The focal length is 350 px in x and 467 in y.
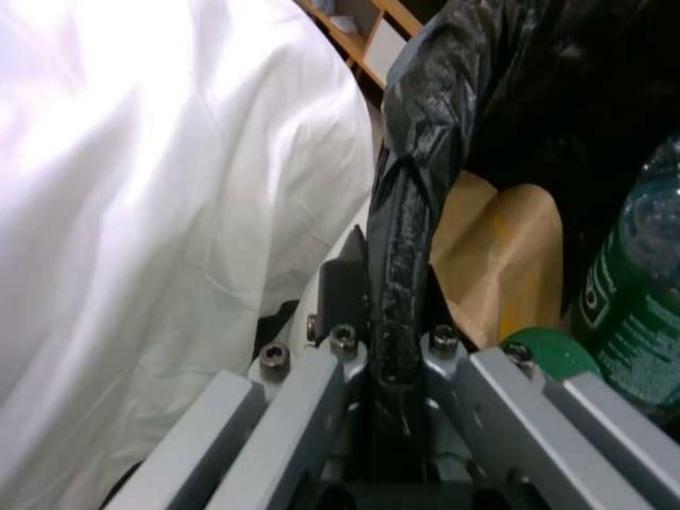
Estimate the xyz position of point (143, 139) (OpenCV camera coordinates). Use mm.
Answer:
(-90, -40, 157)

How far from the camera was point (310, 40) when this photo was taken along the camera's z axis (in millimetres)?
319

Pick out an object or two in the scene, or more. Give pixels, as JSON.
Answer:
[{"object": "brown paper bag", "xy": [496, 263]}]

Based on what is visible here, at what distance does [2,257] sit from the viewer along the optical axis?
0.113m

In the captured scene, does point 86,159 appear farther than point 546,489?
Yes

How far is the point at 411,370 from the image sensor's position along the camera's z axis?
0.307 ft

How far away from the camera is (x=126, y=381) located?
185 mm

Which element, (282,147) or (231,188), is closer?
(231,188)

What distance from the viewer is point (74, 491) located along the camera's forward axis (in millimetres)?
189

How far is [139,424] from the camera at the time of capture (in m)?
0.218

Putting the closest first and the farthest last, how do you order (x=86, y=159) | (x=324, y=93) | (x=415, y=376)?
(x=415, y=376), (x=86, y=159), (x=324, y=93)

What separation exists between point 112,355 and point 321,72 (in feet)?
0.808

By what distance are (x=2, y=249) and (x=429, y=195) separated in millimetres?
140

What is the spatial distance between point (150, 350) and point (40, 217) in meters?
0.084

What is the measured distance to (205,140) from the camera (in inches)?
7.13

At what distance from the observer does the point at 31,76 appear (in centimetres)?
13.3

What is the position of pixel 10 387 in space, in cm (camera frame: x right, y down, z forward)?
(-11.4, 3.4, 11.9)

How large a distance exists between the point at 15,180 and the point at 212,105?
93mm
